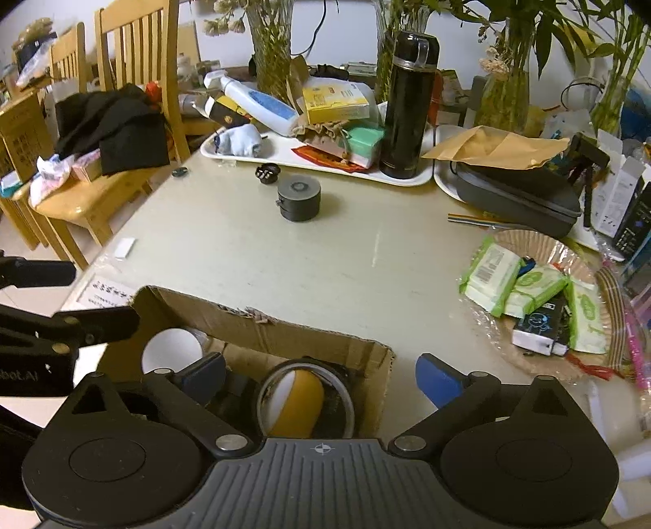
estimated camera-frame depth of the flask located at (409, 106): 369 mm
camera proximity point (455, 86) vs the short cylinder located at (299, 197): the short cylinder located at (299, 197)
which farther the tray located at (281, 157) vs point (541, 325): the tray located at (281, 157)
